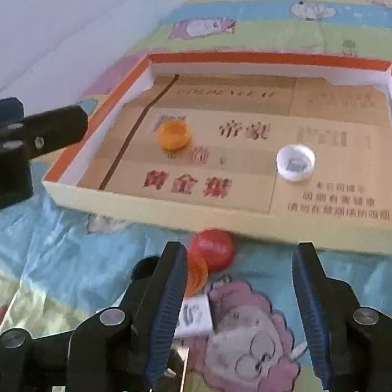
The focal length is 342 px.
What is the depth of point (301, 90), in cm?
36.6
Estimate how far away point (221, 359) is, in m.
0.18
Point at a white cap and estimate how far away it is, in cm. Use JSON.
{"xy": [296, 162], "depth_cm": 27.6}
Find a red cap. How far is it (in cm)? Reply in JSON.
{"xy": [213, 247], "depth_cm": 22.0}
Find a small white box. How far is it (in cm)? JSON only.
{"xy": [196, 315], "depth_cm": 18.9}
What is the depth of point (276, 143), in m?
0.30
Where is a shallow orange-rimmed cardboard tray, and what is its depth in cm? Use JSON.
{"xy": [304, 229], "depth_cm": 21.2}
